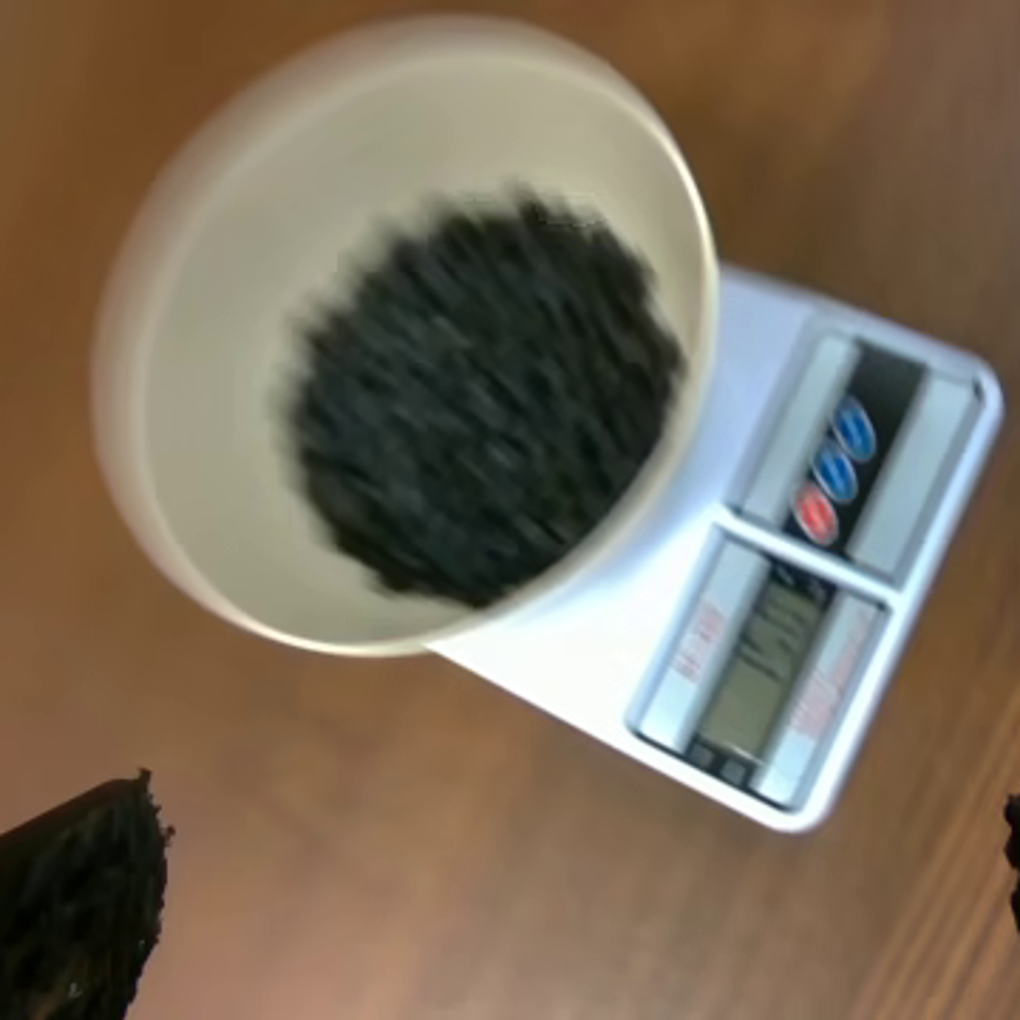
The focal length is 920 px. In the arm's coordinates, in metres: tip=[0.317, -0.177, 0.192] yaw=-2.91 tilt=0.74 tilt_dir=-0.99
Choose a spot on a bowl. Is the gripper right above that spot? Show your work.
Bowl: pixel (443, 109)
Spot straight below the gripper: (794, 770)
Offset right in the image ≈ -0.085 m
Offset up in the image ≈ 0.183 m
Image right, in the arm's axes = (cos(yaw), sin(yaw)) = (cos(-2.91), sin(-2.91)) = (-0.973, -0.230)
Image up, in the arm's axes = (-sin(yaw), cos(yaw)) = (0.230, -0.973)
Move = offset right · image right + offset up · image up = -0.085 · (-0.973, -0.230) + 0.183 · (0.230, -0.973) = (0.125, -0.159) m
New position = tip + move = (0.317, -0.177) + (0.125, -0.159) = (0.442, -0.336) m
Distance to move = √(0.125² + (-0.159)²) = 0.202 m
Lined up (within 0.02 m)? 0.202 ≥ 0.02, so no
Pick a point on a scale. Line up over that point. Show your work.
Scale: pixel (712, 650)
Spot straight below the gripper: (794, 770)
Offset right in the image ≈ -0.023 m
Offset up in the image ≈ 0.035 m
Image right, in the arm's axes = (cos(yaw), sin(yaw)) = (cos(-2.91), sin(-2.91)) = (-0.973, -0.230)
Image up, in the arm's axes = (-sin(yaw), cos(yaw)) = (0.230, -0.973)
Move = offset right · image right + offset up · image up = -0.023 · (-0.973, -0.230) + 0.035 · (0.230, -0.973) = (0.030, -0.029) m
New position = tip + move = (0.317, -0.177) + (0.030, -0.029) = (0.347, -0.206) m
Distance to move = √(0.030² + (-0.029)²) = 0.042 m
Lined up before the move (within 0.02 m)? 0.042 ≥ 0.02, so no
